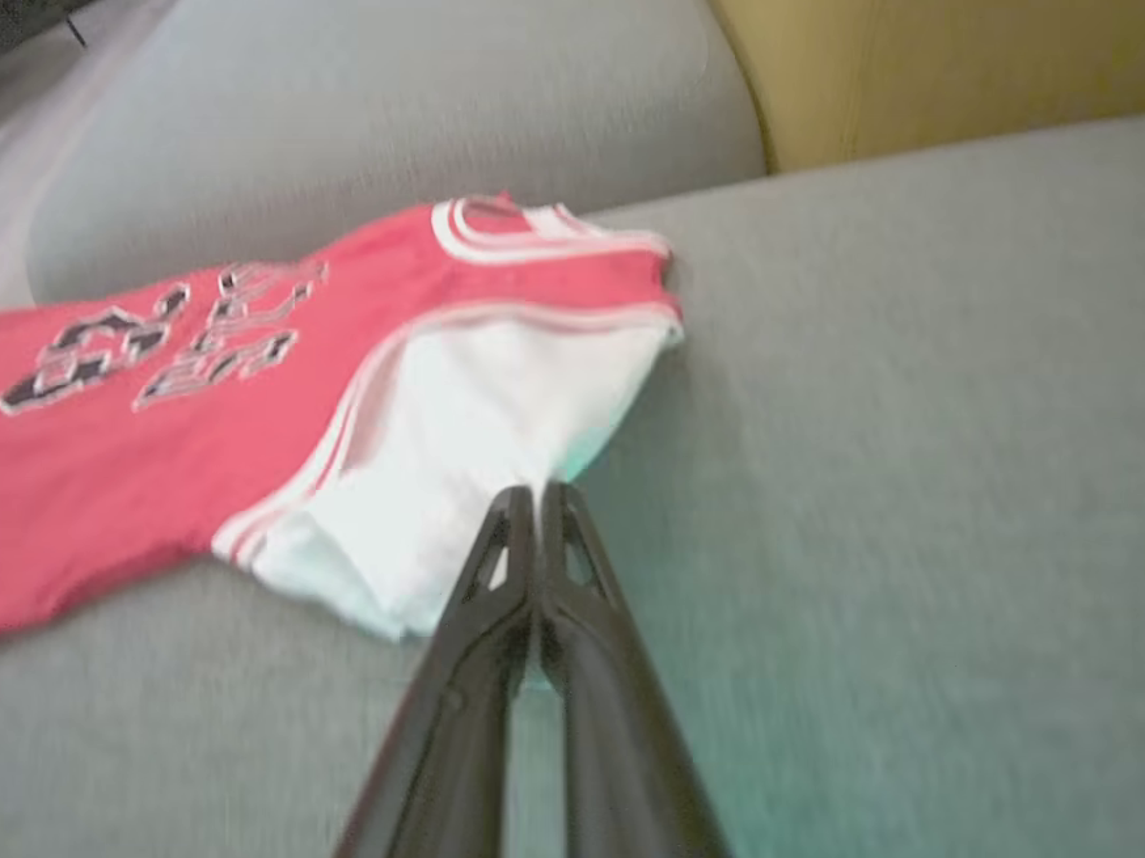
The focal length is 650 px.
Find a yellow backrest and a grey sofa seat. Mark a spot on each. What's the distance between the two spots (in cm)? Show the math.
Yellow backrest: pixel (924, 33), depth ~ 30.8 cm
Grey sofa seat: pixel (383, 70), depth ~ 47.0 cm
Gap across the image ~ 30.2 cm
Depth gap = 47.0 - 30.8 = 16.2 cm
Distance = sqrt(gap across the image**2 + depth gap**2) = sqrt(30.2**2 + 16.2**2) = 34.3 cm
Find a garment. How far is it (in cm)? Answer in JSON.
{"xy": [38, 449], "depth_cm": 23.4}
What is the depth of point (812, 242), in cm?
25.0
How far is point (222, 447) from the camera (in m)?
0.209
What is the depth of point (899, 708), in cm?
14.6
